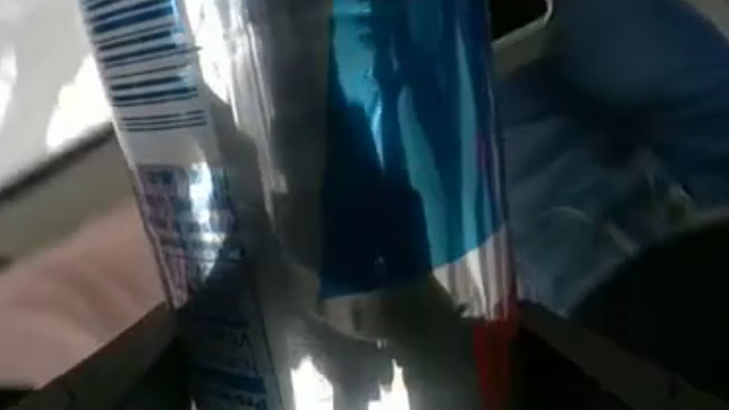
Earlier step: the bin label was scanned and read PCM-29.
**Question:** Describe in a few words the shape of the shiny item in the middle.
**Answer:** Roughly a tall cylinder

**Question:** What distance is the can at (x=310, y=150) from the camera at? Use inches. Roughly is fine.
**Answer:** approx. 3 inches

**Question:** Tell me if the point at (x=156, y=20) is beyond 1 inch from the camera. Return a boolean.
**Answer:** true

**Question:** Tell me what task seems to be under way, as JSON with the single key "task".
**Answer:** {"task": "holding or picking up a shiny metallic drink container"}

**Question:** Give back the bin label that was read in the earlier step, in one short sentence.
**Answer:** The bin label read PCM-29.

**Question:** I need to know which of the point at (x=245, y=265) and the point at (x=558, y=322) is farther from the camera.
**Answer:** the point at (x=558, y=322)

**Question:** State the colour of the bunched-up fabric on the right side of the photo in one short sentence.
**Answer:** The fabric is dark blue.

